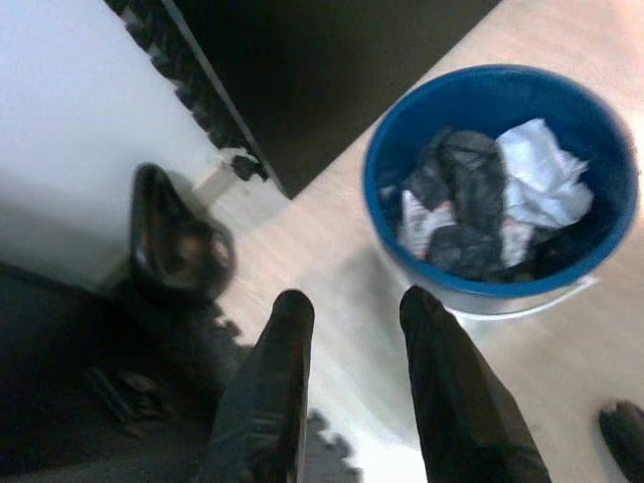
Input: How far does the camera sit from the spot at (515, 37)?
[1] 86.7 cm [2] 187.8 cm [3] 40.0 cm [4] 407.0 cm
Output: [1] 86.7 cm
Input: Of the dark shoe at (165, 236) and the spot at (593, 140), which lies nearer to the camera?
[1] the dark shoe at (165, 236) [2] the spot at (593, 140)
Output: [2] the spot at (593, 140)
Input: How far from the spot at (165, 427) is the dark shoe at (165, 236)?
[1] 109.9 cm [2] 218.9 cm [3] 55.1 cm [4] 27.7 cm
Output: [4] 27.7 cm
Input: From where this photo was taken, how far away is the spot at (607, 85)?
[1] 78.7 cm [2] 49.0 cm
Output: [1] 78.7 cm
